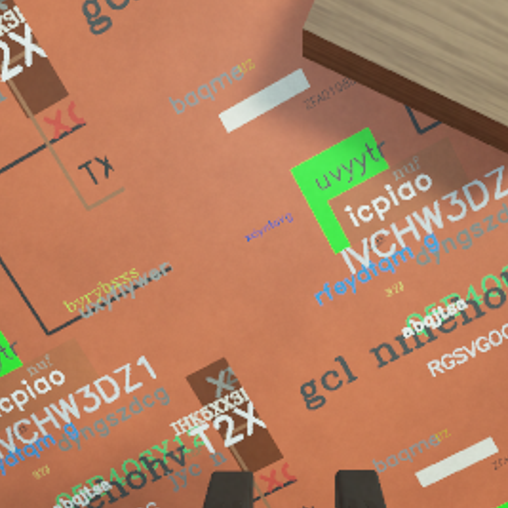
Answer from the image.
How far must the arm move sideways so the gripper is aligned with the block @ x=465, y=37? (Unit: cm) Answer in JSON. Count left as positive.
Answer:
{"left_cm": -5}
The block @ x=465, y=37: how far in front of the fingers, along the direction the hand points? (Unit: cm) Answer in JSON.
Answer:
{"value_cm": 4}
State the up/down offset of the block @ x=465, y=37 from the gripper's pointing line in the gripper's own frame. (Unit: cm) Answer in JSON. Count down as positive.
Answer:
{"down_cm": -12}
